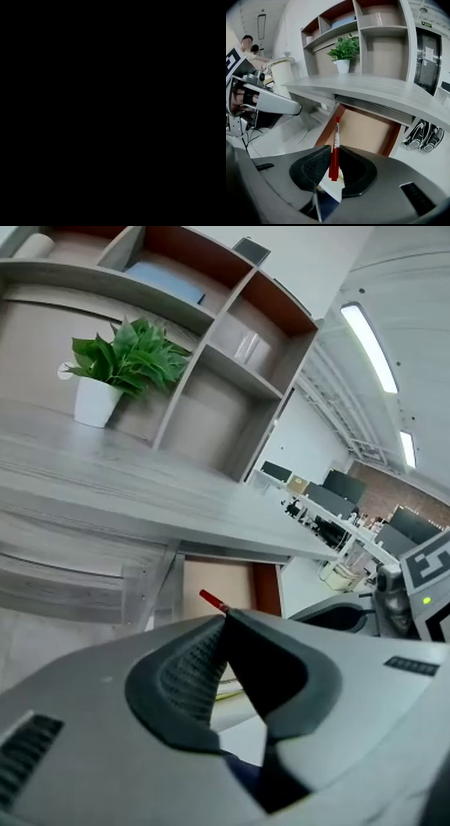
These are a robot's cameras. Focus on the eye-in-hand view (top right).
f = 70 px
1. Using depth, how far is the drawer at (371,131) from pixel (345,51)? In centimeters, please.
Approximately 49.1 centimeters
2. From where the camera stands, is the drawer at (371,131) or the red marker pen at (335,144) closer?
The red marker pen
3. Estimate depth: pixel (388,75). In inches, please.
Approximately 13.7 inches
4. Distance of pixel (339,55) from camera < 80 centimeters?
Yes
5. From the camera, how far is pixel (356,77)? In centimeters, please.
Approximately 24.7 centimeters
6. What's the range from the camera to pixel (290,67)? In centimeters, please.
Approximately 71.3 centimeters
